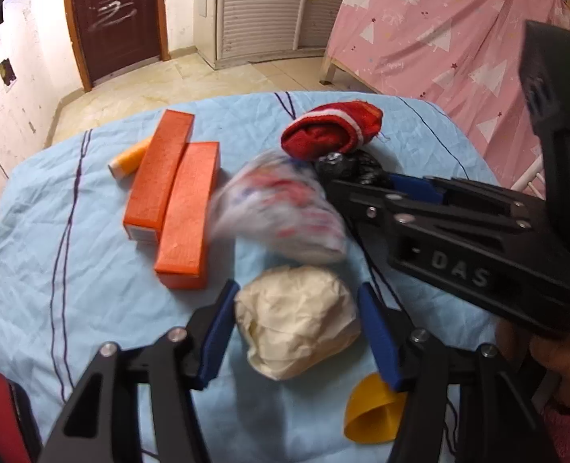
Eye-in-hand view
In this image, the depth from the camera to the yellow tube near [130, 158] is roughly 15.1 cm.
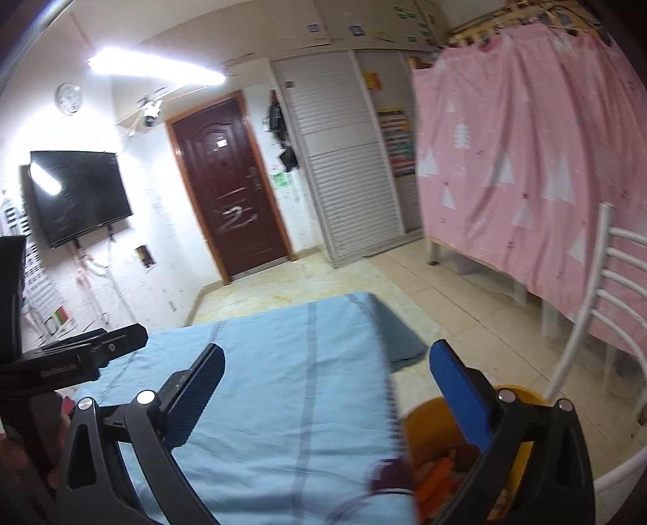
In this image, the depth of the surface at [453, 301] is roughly 141.6 cm.
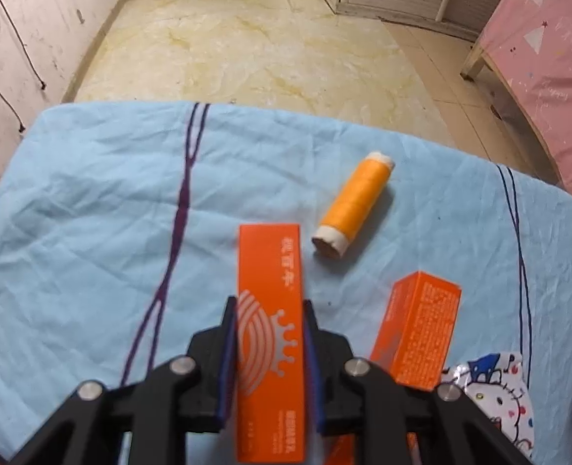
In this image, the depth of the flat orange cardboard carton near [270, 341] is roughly 10.3 cm.
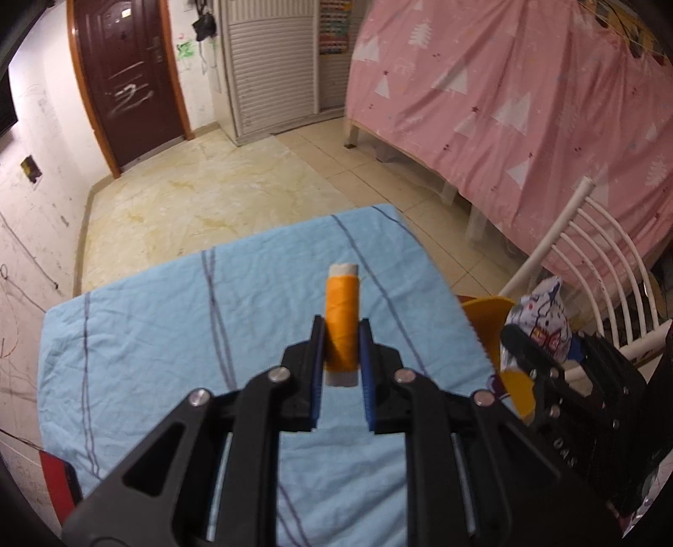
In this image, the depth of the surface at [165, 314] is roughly 23.2 cm.
